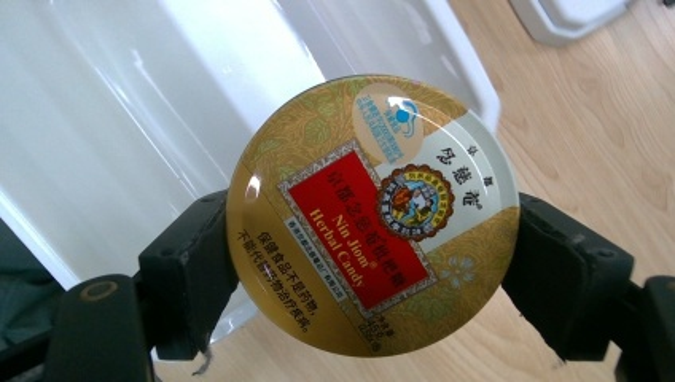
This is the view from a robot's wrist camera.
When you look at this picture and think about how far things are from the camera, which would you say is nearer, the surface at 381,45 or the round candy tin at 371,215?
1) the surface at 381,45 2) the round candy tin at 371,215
2
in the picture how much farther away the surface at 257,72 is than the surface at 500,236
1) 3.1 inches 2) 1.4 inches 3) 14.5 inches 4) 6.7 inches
4
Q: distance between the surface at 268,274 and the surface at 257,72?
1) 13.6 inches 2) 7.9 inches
2
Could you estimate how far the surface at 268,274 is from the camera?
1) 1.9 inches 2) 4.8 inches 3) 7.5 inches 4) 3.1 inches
4
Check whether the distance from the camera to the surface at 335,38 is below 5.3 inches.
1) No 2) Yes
1
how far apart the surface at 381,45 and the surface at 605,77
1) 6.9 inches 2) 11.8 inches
1
